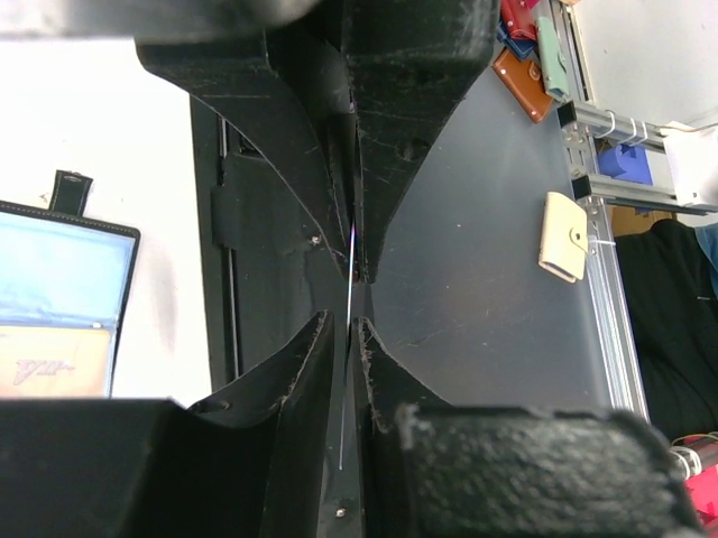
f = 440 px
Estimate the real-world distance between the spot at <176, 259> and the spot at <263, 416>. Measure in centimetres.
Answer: 31.6 centimeters
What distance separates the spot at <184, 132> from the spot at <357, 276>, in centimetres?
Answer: 28.3 centimeters
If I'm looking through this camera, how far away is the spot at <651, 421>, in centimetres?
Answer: 70.0 centimeters
